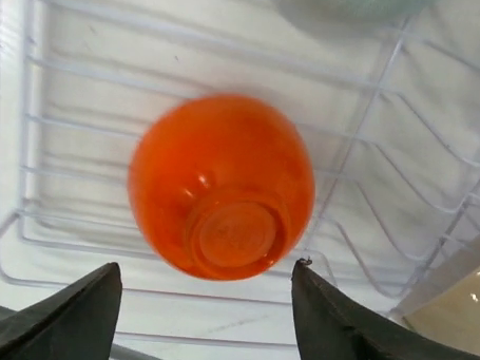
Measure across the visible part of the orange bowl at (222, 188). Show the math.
Physical span ≈ 9.9 cm
Opposite edges: (206, 96), (237, 280)
Span in pixels = √((237 - 206)² + (280 - 96)²) = 187 px
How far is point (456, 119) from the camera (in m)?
0.285
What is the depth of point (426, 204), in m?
0.321
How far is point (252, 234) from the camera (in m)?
0.207
